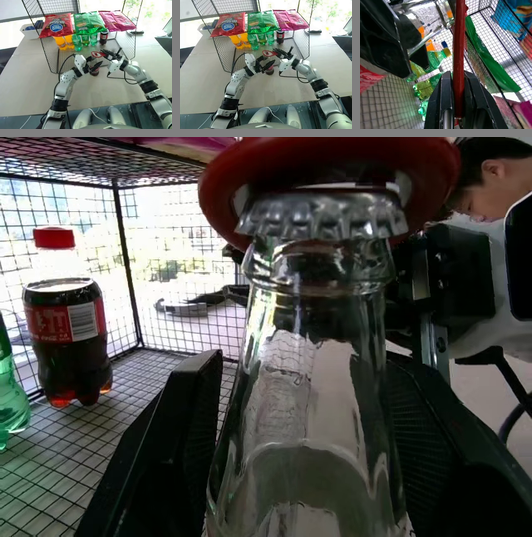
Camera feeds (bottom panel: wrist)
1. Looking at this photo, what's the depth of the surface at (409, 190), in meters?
The camera is 0.065 m from the surface at (409, 190).
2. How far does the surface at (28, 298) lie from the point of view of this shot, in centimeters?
Around 25.9 cm.
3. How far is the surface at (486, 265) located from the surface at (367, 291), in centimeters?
Somewhere around 9.8 cm.
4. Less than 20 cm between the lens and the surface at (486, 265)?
Yes.
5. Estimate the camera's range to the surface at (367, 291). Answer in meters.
Its depth is about 0.069 m.
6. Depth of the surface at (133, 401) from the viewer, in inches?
About 12.5 in from the camera.
